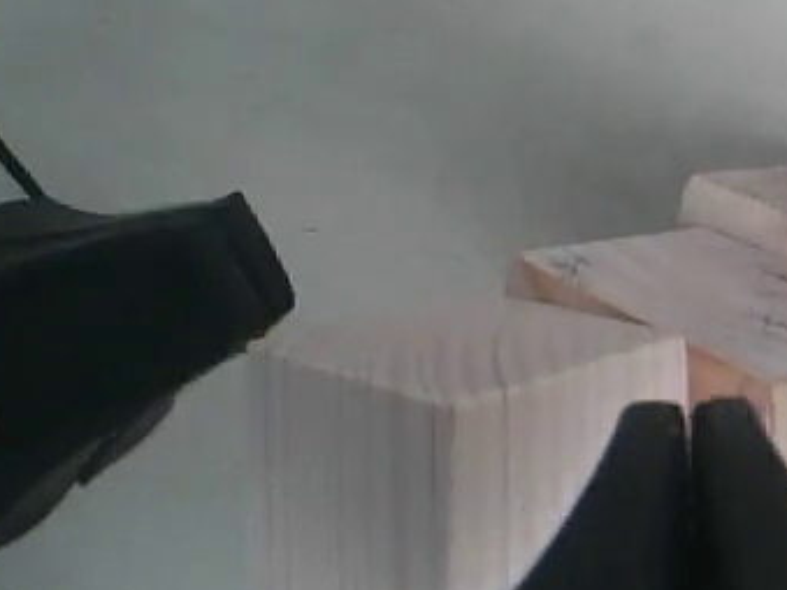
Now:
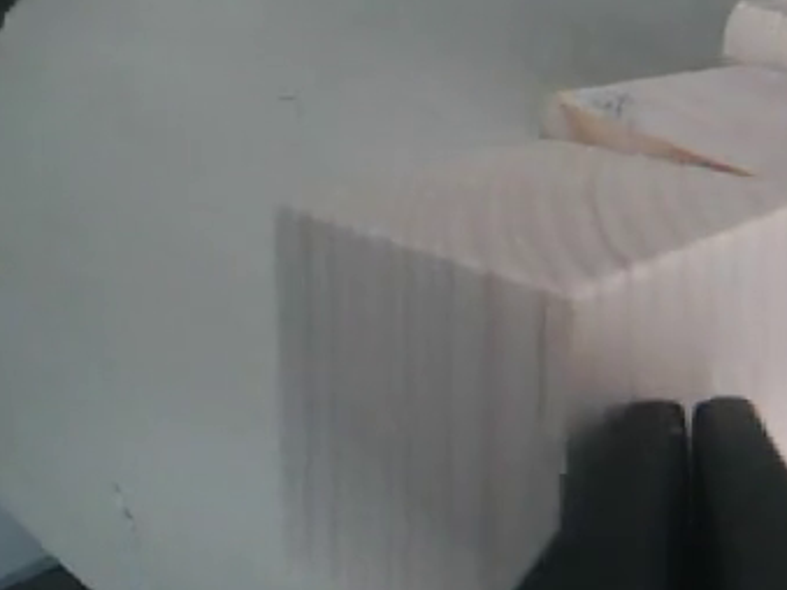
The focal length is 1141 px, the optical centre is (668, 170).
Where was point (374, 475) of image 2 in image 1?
[326, 579]
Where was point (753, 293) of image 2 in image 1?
hidden
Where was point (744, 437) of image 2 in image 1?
on the gripper
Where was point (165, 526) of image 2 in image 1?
out of view
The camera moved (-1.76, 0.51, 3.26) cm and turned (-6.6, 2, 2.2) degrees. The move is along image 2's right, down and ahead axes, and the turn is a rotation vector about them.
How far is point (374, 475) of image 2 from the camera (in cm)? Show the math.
Match in image 1: (326, 579)
Lens distortion: small
Without the rotation = (326, 579) rotated by (6.6, -2, -2.2) degrees = (308, 453)
Disparity in x = 308 - 374 = -66 px
Pixels from centre = 308 - 668 = -360 px
Depth = (focal length · move right - pixels from centre · move ahead) / disparity = (1141 · (-1.76) - (-360) · 3.26) / (-66) = (-2008.16 - (-1173.6)) / (-66) = -834.56 / (-66) = 12.6 cm
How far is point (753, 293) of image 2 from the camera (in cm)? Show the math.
Match in image 1: hidden, so can't triangulate
Estimated depth ≈ 13.7 cm
